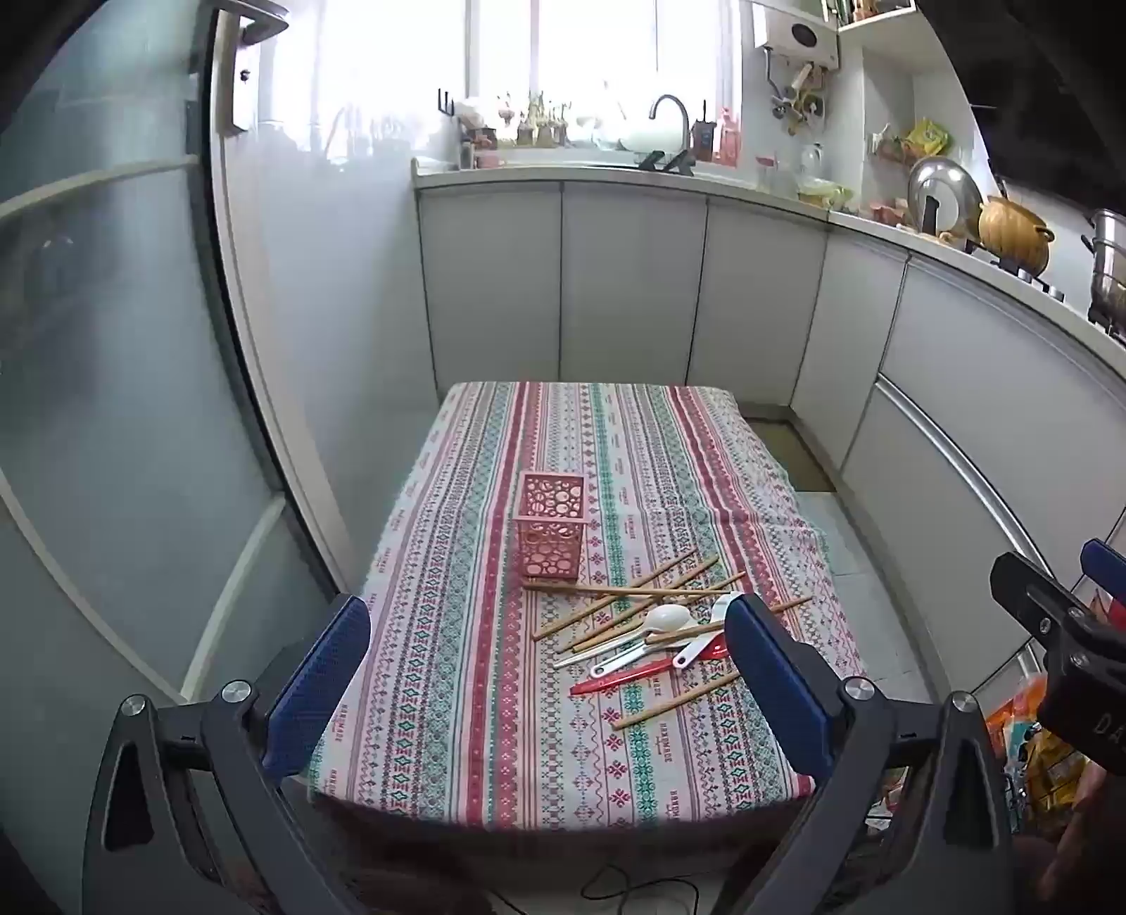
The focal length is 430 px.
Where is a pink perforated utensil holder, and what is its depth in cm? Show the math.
Location: (549, 503)
Endpoints: (545, 576), (554, 472)
Apparent size = √((554 - 545)² + (576 - 472)²) = 104 px
Real size ≈ 12.1 cm
Distance = focal length × real size / apparent size = 430 × 12.1 / 104 = 50.0 cm
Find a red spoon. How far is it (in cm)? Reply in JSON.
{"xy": [623, 675], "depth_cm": 40.0}
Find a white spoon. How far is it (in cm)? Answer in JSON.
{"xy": [666, 617], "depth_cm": 43.9}
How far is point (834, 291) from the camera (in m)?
1.004
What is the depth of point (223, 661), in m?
0.296
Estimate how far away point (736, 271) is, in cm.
108.9
